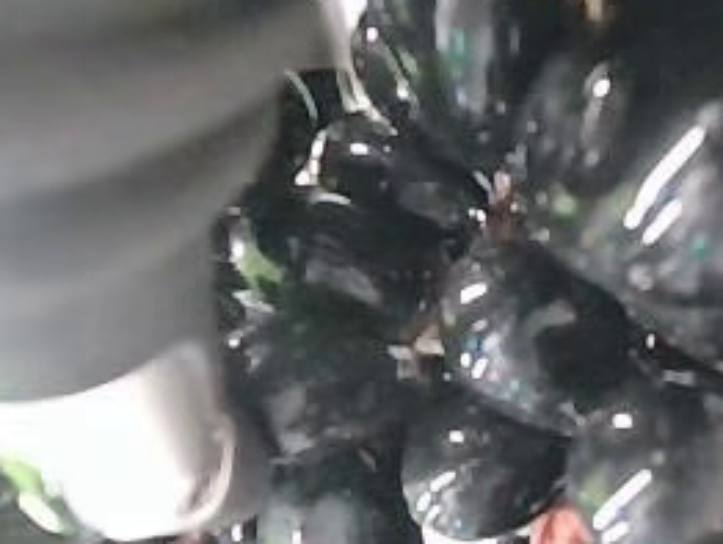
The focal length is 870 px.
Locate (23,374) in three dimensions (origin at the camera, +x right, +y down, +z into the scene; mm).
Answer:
(-27, 9, 76)

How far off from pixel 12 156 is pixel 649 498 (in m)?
0.054

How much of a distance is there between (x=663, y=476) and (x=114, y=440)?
5.0cm

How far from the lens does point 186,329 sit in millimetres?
80

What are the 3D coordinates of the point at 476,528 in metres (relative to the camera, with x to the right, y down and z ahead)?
(0.012, 0.028, 0.091)

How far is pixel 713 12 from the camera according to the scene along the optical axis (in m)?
0.070

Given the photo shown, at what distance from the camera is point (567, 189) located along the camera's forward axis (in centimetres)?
7.4

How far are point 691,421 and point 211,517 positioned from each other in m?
0.053

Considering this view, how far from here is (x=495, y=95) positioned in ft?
0.262

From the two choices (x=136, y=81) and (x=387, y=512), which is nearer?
(x=136, y=81)

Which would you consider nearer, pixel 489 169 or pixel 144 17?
pixel 144 17

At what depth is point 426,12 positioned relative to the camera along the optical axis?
80 millimetres

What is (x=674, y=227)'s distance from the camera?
0.221 feet

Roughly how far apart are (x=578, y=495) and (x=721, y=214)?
2.8cm

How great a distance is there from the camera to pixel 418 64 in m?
0.083

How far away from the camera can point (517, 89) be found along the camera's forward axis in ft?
0.260

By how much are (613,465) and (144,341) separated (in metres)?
0.042

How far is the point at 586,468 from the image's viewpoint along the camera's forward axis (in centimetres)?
7.5

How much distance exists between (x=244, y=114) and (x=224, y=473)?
0.042 metres

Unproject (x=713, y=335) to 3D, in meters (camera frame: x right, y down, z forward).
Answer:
(0.030, 0.005, 0.072)
